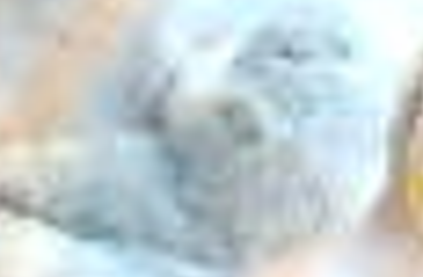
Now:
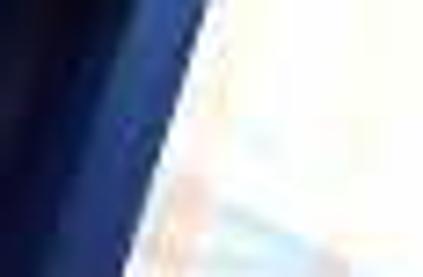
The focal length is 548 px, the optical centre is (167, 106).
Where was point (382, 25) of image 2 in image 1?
out of view
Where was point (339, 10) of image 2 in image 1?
out of view
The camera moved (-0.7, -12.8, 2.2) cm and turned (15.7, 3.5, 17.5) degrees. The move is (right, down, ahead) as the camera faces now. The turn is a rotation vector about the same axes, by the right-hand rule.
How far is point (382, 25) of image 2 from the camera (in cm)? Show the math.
Match in image 1: out of view, so can't triangulate
Depth by eye ~ 22.7 cm
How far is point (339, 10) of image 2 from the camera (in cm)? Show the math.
Match in image 1: out of view, so can't triangulate
Depth by eye ~ 22.1 cm
